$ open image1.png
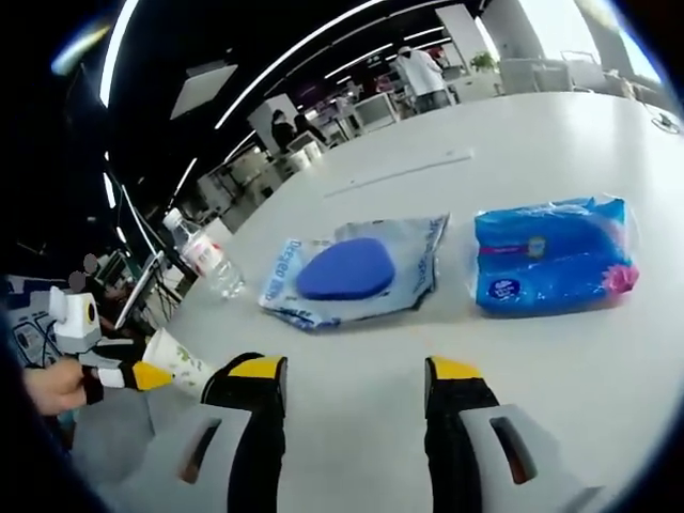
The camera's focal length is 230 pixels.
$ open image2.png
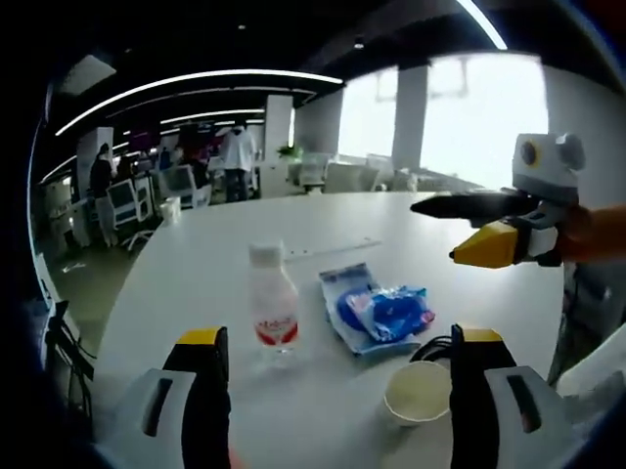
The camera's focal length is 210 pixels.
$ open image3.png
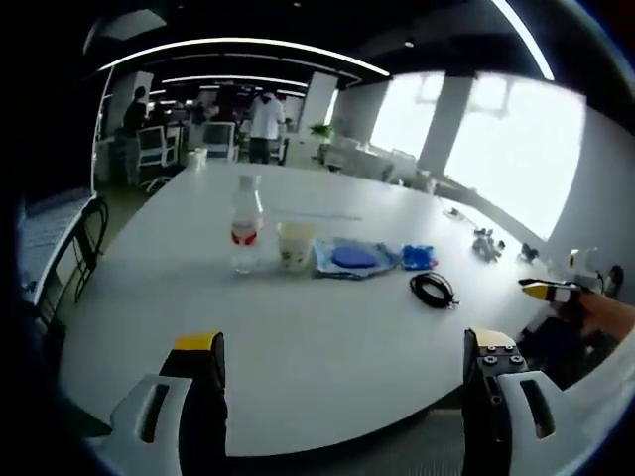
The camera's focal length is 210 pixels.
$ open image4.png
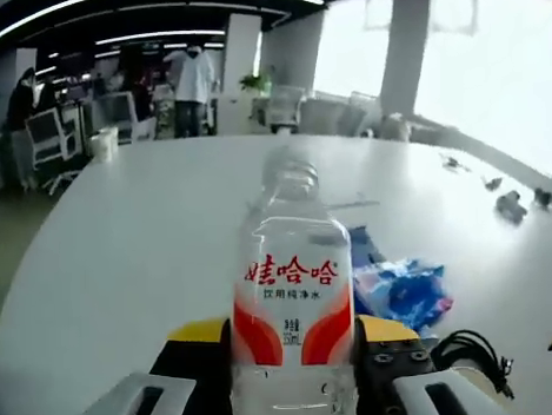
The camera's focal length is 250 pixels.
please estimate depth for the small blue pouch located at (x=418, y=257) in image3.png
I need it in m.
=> 0.556m, roughly.
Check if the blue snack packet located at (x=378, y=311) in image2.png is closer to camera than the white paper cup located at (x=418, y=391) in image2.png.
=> no
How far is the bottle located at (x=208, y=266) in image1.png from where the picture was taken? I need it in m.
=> About 0.296m.
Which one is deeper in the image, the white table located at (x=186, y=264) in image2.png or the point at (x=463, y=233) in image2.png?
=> That's the point at (x=463, y=233) in image2.png.
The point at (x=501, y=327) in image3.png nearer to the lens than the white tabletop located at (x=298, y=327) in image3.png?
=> no
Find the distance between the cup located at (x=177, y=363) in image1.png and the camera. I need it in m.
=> Roughly 0.169m from the viewpoint.
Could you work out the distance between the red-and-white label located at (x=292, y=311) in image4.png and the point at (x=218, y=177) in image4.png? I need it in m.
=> It comes to 0.530m.
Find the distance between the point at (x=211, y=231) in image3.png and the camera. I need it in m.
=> The depth is 0.434m.
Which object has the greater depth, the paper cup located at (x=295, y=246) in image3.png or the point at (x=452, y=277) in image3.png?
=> The point at (x=452, y=277) in image3.png is the farther one.
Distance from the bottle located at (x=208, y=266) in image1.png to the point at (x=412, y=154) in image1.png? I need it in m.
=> 0.421m or so.
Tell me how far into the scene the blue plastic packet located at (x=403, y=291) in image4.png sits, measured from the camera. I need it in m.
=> Depth: 0.257m.
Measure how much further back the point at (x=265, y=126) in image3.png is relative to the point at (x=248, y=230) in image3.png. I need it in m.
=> Just about 2.013m.
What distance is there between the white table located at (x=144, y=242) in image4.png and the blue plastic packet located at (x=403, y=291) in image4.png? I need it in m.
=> That's roughly 0.370m.
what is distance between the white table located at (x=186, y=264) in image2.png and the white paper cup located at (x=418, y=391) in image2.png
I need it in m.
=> Close to 0.537m.
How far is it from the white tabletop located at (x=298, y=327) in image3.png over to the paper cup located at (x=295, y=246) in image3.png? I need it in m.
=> It comes to 0.137m.
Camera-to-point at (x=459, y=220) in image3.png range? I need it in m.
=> The camera is 1.142m from the point at (x=459, y=220) in image3.png.
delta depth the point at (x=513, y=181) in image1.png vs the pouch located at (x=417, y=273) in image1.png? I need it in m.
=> It's 0.038m farther away.
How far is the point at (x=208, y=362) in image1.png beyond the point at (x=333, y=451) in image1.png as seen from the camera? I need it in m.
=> 0.135m farther.
